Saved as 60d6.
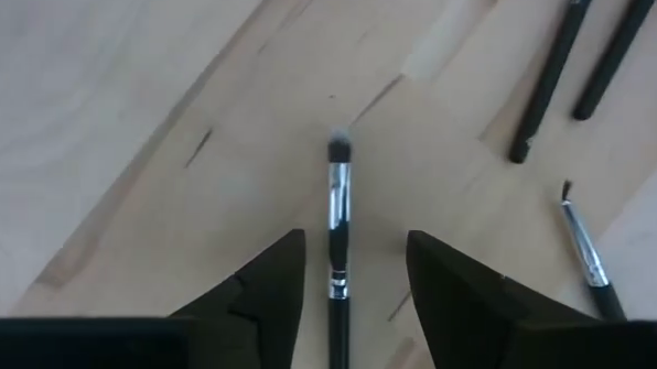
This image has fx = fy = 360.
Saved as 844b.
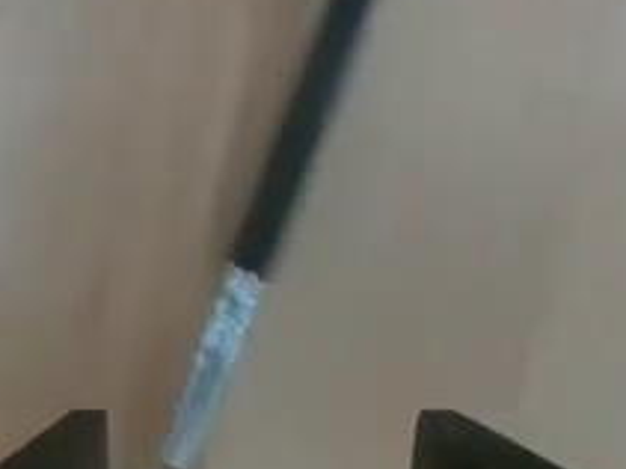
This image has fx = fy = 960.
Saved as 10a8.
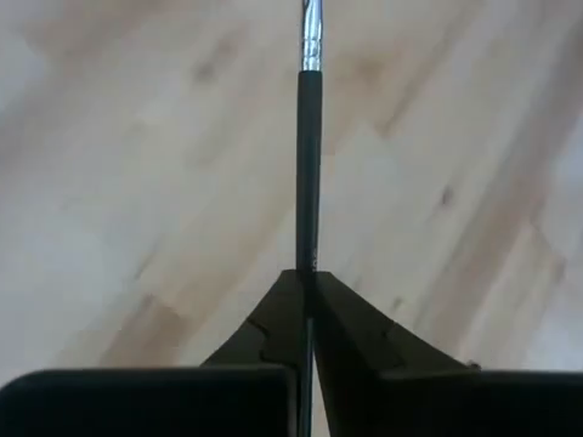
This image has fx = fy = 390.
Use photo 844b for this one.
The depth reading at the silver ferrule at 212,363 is 138 mm.
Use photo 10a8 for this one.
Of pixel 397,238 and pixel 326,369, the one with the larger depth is pixel 397,238.
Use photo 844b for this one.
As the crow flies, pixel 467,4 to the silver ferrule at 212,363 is 63 mm.
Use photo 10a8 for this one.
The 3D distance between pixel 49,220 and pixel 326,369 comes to 147 mm.
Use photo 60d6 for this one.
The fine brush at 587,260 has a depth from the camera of 113 mm.
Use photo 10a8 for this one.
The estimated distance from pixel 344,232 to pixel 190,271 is 85 mm.
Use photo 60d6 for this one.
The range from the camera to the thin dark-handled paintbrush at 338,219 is 105 mm.
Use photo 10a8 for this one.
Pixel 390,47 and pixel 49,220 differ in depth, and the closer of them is pixel 49,220.
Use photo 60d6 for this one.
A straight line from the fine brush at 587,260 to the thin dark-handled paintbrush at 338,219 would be 82 mm long.
